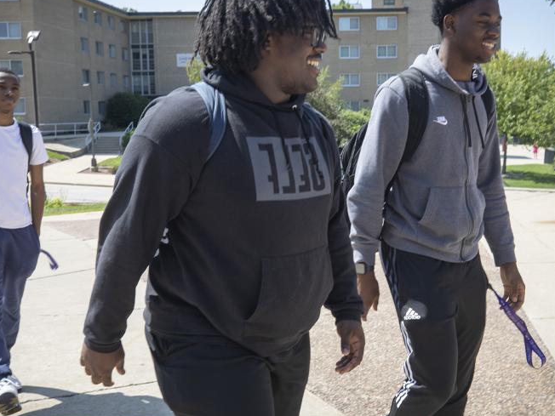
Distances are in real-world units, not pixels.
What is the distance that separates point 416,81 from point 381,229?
0.66 meters

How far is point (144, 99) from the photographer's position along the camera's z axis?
59406 millimetres

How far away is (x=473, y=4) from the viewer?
10.1 ft

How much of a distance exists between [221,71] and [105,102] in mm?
57870

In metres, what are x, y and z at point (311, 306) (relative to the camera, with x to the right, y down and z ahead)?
(0.11, 0.32, 2.29)

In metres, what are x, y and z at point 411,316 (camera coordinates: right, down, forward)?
(0.54, 0.43, 2.83)

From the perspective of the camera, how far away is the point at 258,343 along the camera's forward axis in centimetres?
215

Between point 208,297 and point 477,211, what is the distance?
1435mm

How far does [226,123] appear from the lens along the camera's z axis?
2.07m

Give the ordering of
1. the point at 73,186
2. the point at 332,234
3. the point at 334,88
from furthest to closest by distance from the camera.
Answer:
the point at 334,88
the point at 73,186
the point at 332,234

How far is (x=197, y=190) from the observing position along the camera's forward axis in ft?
6.74

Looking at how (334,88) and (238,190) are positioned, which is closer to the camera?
(238,190)

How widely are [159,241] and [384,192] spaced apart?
3.98ft

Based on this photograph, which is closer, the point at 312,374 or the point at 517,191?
the point at 312,374

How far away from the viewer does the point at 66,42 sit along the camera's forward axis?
50843 millimetres

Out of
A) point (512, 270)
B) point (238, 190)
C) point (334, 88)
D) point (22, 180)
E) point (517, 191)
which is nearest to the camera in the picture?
point (238, 190)

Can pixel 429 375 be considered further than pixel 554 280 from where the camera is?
No

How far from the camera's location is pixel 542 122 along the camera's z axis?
29964 millimetres

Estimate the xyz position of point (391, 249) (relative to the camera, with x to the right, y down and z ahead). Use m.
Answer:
(0.49, 0.18, 3.04)

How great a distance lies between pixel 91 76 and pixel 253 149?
56.1 m

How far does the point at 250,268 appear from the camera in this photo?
2095mm

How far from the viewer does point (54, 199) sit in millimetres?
18655

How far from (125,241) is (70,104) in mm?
52398
